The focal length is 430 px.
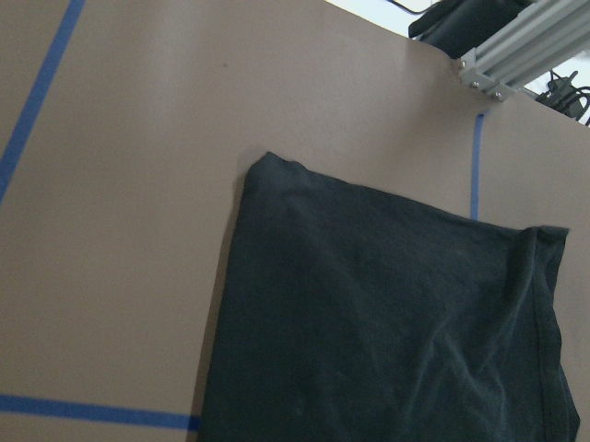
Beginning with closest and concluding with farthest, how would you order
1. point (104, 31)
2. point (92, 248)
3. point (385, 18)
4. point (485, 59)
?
point (92, 248) → point (104, 31) → point (485, 59) → point (385, 18)

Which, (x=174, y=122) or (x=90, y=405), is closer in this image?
(x=90, y=405)

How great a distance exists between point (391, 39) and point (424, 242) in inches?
8.63

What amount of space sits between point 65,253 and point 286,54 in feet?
0.823

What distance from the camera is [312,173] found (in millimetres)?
366

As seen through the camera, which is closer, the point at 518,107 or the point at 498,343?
the point at 498,343

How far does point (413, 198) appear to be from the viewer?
409 mm

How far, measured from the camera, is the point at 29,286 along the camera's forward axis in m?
0.271

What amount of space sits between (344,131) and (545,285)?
265 millimetres

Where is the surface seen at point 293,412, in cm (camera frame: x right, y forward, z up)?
(-0.1, 29.6, -13.0)

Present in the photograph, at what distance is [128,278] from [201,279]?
5.0 cm

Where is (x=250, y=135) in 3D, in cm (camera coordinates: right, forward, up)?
(-3.8, 35.8, 7.3)

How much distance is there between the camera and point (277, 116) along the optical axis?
37.3 centimetres

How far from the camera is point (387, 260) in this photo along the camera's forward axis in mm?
372

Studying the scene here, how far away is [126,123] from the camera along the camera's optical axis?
320 millimetres

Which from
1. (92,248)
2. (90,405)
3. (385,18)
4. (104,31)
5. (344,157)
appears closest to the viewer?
(90,405)

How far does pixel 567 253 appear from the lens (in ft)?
1.558

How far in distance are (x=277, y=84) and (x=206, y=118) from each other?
7.6cm

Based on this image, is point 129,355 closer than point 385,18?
Yes

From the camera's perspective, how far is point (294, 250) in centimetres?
33.6

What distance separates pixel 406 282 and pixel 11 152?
315 mm

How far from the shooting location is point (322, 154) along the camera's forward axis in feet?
1.251

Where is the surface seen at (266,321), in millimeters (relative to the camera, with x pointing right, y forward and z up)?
(-21, 313, -72)
